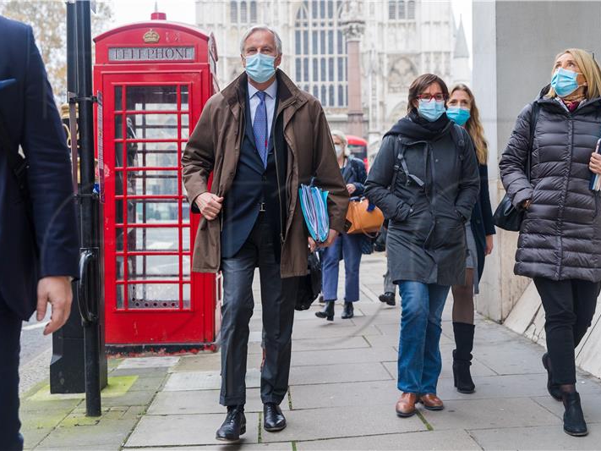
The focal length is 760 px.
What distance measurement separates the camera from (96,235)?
4288 millimetres

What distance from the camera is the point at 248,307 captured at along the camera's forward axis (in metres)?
3.74

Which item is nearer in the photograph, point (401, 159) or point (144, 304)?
point (401, 159)

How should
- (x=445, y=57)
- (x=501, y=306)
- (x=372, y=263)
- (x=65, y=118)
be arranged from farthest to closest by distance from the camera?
1. (x=445, y=57)
2. (x=372, y=263)
3. (x=501, y=306)
4. (x=65, y=118)

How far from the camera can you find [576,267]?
3.79 meters

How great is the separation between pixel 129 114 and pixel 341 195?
258 centimetres

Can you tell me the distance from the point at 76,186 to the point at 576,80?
9.44 ft

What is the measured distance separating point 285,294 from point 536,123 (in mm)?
1587

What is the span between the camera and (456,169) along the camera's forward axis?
164 inches

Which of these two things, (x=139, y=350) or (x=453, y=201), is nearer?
(x=453, y=201)

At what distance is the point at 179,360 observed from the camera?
5.64 metres

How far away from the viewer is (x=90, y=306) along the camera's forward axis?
4152 millimetres

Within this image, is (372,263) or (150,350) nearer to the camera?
(150,350)

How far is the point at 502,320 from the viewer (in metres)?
6.59

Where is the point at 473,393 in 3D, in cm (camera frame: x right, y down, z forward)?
(101, 98, 442)

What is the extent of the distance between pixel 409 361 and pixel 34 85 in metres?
2.51

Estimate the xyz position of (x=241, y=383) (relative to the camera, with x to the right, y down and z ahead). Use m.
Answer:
(-0.28, 0.76, 3.67)

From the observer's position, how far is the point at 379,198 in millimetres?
4133

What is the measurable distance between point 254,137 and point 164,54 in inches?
93.6

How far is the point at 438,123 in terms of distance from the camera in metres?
4.16

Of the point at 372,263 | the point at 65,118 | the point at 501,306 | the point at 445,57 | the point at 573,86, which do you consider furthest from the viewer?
the point at 445,57

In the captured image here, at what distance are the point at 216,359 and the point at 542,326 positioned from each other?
248 centimetres

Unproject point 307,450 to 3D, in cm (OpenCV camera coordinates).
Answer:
(3, 102, 348)
